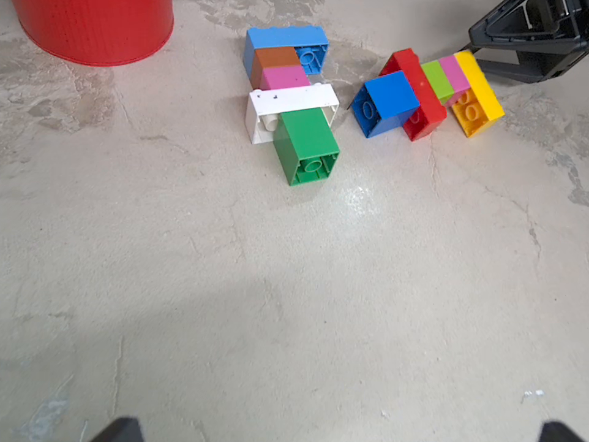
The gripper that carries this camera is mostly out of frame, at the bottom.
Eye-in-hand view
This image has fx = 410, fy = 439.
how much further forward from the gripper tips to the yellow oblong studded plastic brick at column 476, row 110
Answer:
0.299 m
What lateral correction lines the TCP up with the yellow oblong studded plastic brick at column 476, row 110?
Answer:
0.116 m to the right
